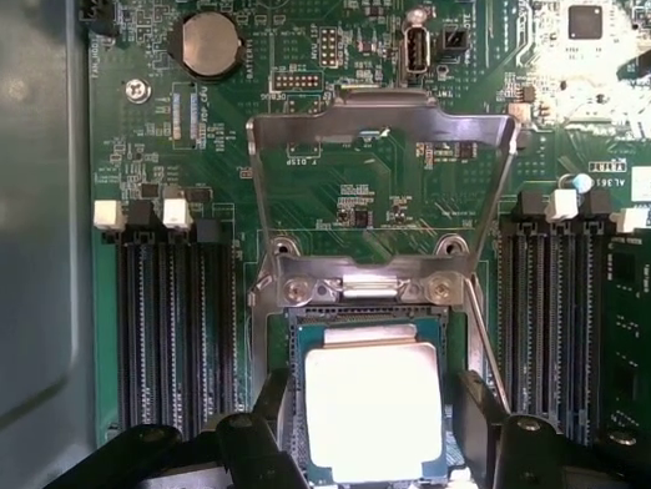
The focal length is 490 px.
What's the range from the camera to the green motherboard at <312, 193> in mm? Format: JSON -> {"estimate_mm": 162}
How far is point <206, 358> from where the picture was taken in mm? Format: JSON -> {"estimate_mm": 164}
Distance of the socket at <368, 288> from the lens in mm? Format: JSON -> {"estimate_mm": 156}
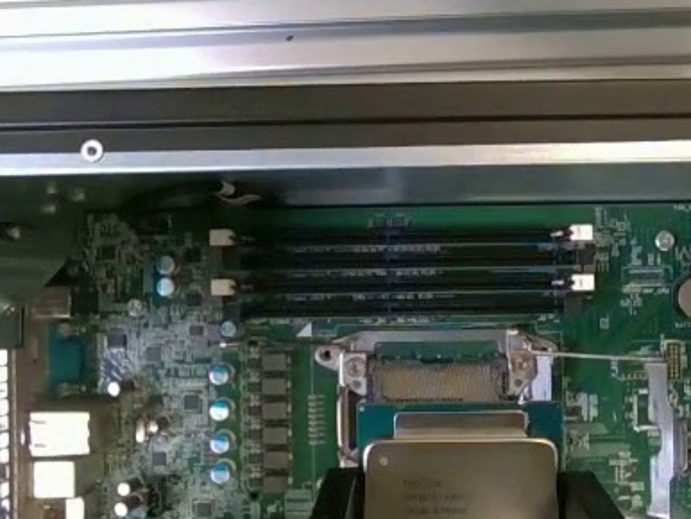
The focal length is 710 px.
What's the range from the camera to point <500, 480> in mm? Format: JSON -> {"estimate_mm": 136}
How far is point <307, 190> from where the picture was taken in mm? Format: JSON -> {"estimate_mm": 306}
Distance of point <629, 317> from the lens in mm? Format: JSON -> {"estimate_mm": 296}
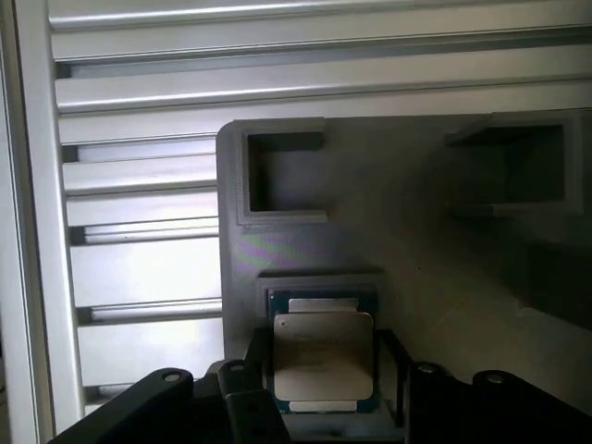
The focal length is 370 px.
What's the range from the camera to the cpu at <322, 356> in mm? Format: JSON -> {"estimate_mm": 141}
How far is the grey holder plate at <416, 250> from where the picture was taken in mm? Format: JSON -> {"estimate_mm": 167}
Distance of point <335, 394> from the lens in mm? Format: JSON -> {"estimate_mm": 140}
